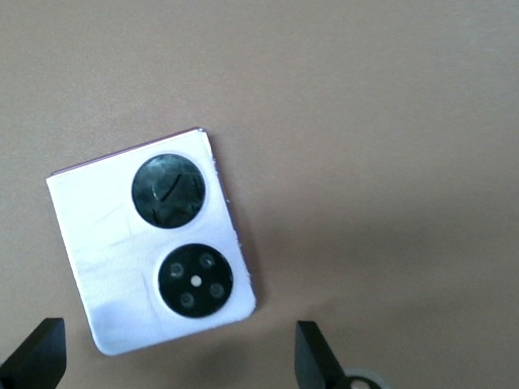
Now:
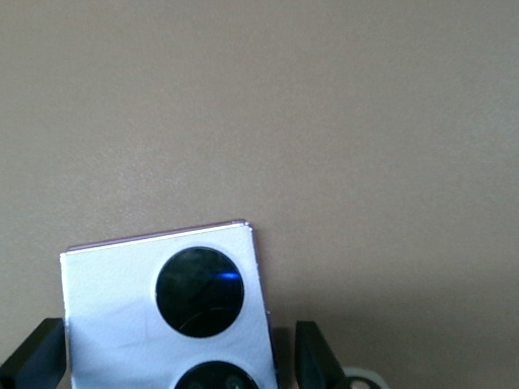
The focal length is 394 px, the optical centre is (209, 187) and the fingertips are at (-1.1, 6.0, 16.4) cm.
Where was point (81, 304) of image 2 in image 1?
[72, 217]
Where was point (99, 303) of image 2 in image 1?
[87, 214]
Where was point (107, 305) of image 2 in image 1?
[94, 214]
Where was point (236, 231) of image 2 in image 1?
[193, 137]
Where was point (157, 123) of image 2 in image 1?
[111, 53]
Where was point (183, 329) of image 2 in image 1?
[159, 223]
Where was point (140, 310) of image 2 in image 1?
[121, 214]
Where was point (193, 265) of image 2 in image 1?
[159, 170]
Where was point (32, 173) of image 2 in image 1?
[7, 115]
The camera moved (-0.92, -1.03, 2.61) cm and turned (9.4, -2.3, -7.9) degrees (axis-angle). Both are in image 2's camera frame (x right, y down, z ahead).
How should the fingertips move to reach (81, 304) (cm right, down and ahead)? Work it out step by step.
Match in image 1: (72, 217)
Lens distortion: small
Without the rotation = (72, 217) rotated by (-9.4, 2.3, 7.9) degrees = (79, 264)
Parallax in y = 264 - 304 = -40 px
Pixels from centre = 264 - 187 = 77 px
Depth = (focal length * move down - pixels from centre * move ahead) / parallax = (394 * (-1.03) - 77 * 2.61) / (-40) = (-405.82 - 200.97) / (-40) = -606.79 / (-40) = 15.2 cm
Right of the camera = (x - centre x) * depth / focal length = (81 - 209) * 15.2 / 394 = -4.9 cm
Down from the camera = (y - centre y) * depth / focal length = (304 - 187) * 15.2 / 394 = 4.5 cm
From the fingertips = (right, down, depth) - fingertips = (-4.9, 4.5, 15.2) - (-1.1, 6.0, 16.4) = (-3.8, -1.5, -1.2) cm
Between the fingers? maybe
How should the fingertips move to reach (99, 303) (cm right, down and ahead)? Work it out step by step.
Match in image 1: (87, 214)
Lens distortion: small
Without the rotation = (87, 214) rotated by (-9.4, 2.3, 7.9) degrees = (95, 263)
Parallax in y = 263 - 303 = -40 px
Pixels from centre = 263 - 187 = 76 px
Depth = (focal length * move down - pixels from centre * move ahead) / parallax = (394 * (-1.03) - 76 * 2.61) / (-40) = (-405.82 - 198.36) / (-40) = -604.18 / (-40) = 15.1 cm
Right of the camera = (x - centre x) * depth / focal length = (99 - 209) * 15.1 / 394 = -4.2 cm
Down from the camera = (y - centre y) * depth / focal length = (303 - 187) * 15.1 / 394 = 4.4 cm
From the fingertips = (right, down, depth) - fingertips = (-4.2, 4.4, 15.1) - (-1.1, 6.0, 16.4) = (-3.1, -1.6, -1.3) cm
Between the fingers? maybe
